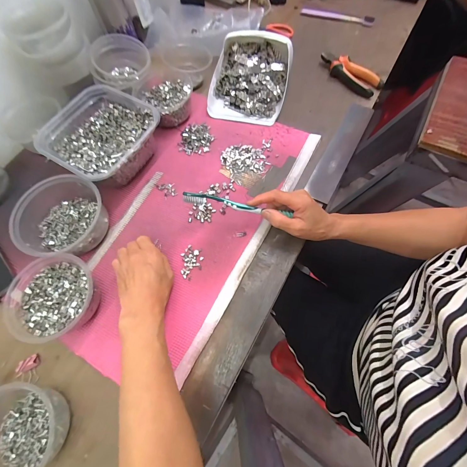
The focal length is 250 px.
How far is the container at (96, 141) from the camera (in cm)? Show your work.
Opposite edges: (56, 114), (151, 157)
Actual size parallel to the image plane: about 19.3 cm
Size in pixels = sqrt((151 - 56)^2 + (157 - 114)^2) = 104 px
Distance from the camera = focal length * actual size / size in pixels = 250 * 19.3 / 104 = 46.4 cm
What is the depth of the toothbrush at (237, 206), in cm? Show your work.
Opposite edges: (183, 195), (293, 214)
Actual size parallel to the image plane: about 17.0 cm
Size in pixels = sqrt((293 - 183)^2 + (214 - 195)^2) = 112 px
Distance from the camera = focal length * actual size / size in pixels = 250 * 17.0 / 112 = 37.9 cm
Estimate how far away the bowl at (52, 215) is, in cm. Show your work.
Opposite edges: (9, 219), (109, 219)
Actual size parallel to the image plane: about 16.3 cm
Size in pixels = 109 - 9 = 100 px
Distance from the camera = focal length * actual size / size in pixels = 250 * 16.3 / 100 = 40.8 cm
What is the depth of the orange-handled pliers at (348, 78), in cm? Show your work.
Opposite edges: (321, 53), (380, 89)
Actual size parallel to the image plane: about 15.1 cm
Size in pixels = sqrt((380 - 321)^2 + (89 - 53)^2) = 69 px
Distance from the camera = focal length * actual size / size in pixels = 250 * 15.1 / 69 = 54.7 cm
